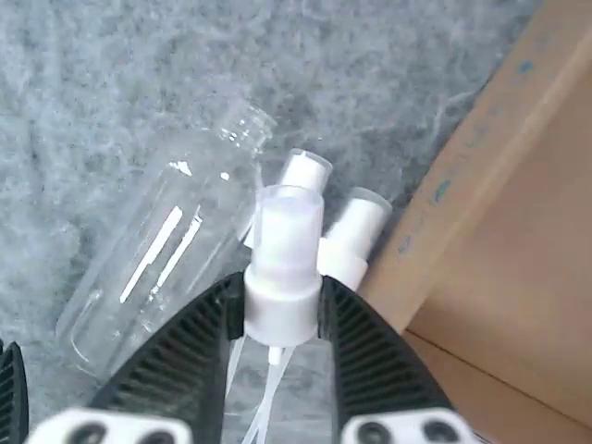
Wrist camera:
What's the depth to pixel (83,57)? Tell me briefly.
The range from the camera to pixel (83,57) is 163 millimetres.

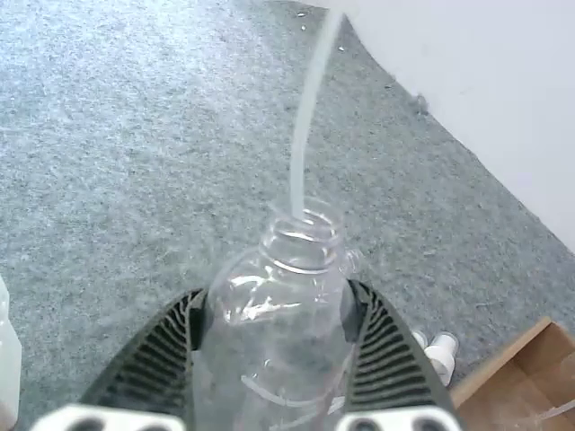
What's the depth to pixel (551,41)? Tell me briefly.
The range from the camera to pixel (551,41) is 390 millimetres.

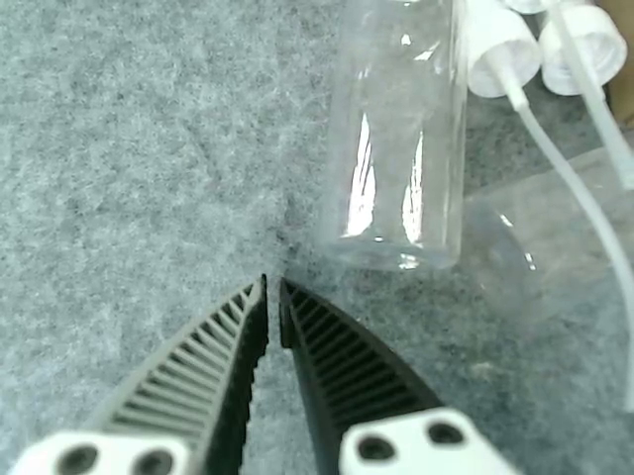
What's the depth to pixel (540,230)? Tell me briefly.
The range from the camera to pixel (540,230) is 143 millimetres.

